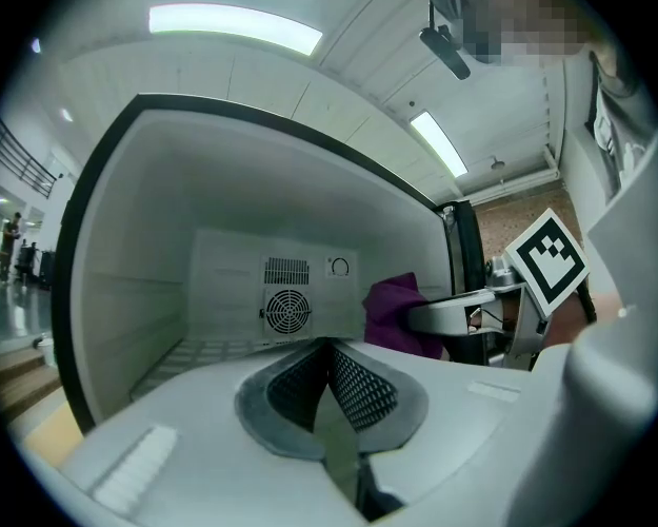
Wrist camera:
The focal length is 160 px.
Between the cloth located at (396,311) and the surface at (208,344), the one that lies farther from the camera is the surface at (208,344).
As far as I can tell, the surface at (274,223) is 9 inches from the camera.
The camera sees the surface at (224,332) at a depth of 9 inches.
The estimated depth of the surface at (411,163) from the camera is 77 inches.
The distance between the camera and the surface at (404,292) comes out to 7 inches.
Between the surface at (404,292) and the cloth located at (396,311), the distance is 1 inch.
The photo places the surface at (324,285) at a depth of 13 inches.
